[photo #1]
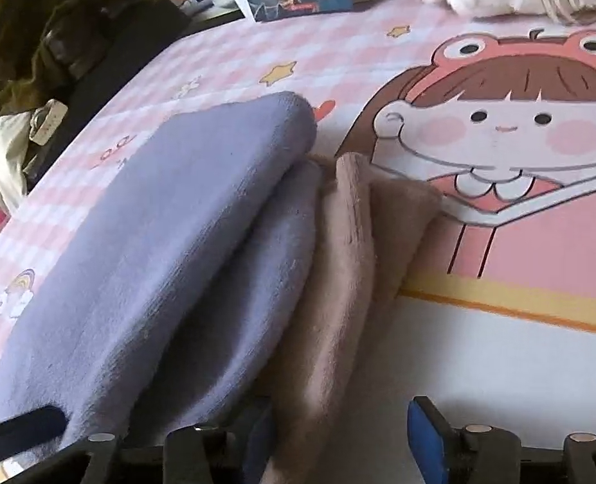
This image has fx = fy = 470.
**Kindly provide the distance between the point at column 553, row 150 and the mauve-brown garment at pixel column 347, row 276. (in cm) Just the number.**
12.7

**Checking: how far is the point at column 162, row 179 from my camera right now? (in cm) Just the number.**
21.7

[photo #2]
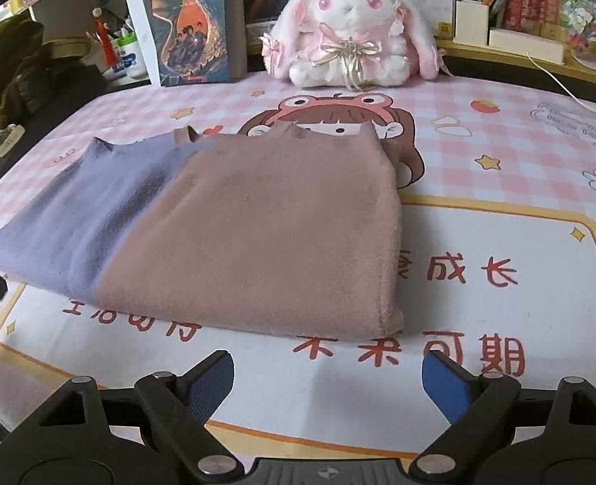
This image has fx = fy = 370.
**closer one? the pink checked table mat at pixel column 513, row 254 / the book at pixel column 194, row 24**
pink checked table mat

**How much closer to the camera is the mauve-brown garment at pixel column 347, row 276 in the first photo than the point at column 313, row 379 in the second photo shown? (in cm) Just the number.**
2.6

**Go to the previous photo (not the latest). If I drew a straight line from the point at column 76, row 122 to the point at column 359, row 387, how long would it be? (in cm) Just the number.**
58.9

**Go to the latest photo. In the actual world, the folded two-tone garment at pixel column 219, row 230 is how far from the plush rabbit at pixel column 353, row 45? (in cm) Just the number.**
31.0

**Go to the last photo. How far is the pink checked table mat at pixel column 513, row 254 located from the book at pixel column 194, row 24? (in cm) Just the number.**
55.5

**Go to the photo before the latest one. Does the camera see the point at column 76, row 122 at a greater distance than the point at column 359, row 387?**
yes

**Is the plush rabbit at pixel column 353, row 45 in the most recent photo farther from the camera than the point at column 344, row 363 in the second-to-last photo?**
yes

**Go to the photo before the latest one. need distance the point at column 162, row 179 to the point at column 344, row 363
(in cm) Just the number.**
12.7

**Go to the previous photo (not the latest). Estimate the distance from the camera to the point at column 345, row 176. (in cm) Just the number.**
18.8

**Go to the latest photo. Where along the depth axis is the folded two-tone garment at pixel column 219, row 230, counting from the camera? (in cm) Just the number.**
25.4

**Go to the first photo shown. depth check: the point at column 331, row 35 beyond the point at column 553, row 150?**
yes

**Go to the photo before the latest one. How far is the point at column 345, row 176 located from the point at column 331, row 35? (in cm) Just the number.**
27.3

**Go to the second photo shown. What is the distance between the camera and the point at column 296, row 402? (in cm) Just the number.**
18.1

